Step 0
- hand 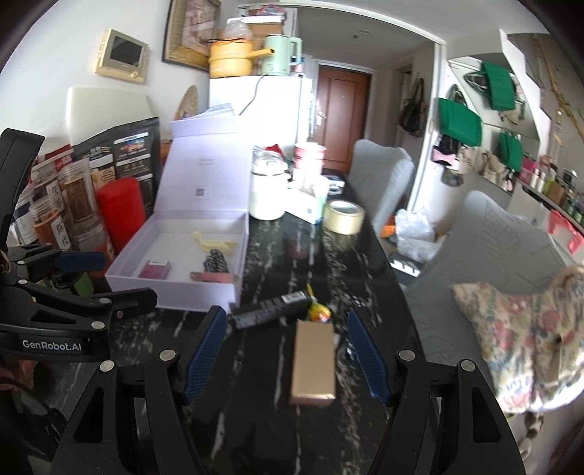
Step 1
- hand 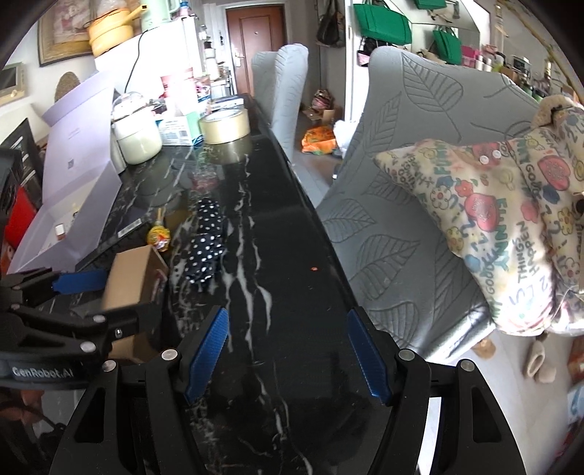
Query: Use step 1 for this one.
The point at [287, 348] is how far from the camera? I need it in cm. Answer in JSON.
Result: {"answer_cm": 14.7}
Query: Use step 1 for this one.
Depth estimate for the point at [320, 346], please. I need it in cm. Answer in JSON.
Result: {"answer_cm": 14.7}
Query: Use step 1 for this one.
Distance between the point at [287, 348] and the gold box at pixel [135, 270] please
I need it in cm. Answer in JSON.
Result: {"answer_cm": 13.4}
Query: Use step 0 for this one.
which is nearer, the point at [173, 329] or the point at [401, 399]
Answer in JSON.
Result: {"answer": "point at [401, 399]"}
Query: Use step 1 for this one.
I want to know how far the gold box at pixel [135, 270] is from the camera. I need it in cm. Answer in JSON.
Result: {"answer_cm": 15.1}
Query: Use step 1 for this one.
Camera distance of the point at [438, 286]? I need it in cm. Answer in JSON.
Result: {"answer_cm": 23.4}
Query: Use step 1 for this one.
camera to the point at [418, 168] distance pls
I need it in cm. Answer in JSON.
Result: {"answer_cm": 18.6}
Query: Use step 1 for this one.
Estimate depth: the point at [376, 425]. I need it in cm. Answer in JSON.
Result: {"answer_cm": 10.4}
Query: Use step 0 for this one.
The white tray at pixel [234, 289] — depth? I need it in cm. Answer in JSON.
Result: {"answer_cm": 29.5}
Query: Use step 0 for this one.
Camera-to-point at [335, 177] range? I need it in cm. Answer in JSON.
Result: {"answer_cm": 87.4}
